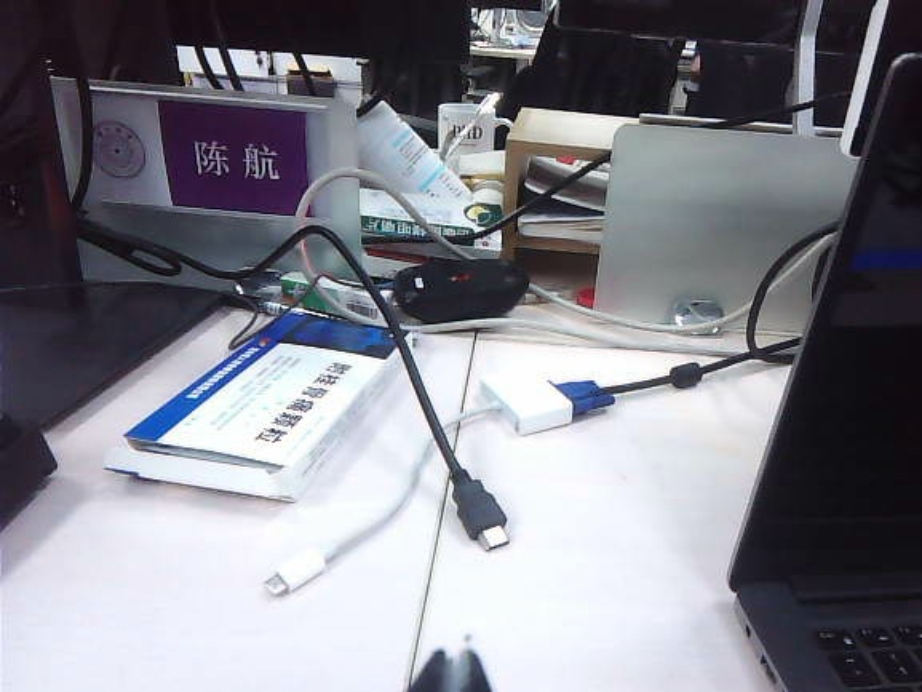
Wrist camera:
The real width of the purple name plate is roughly 77 millimetres.
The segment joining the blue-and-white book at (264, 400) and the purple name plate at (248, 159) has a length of 243 millimetres.
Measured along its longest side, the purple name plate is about 109 millimetres.
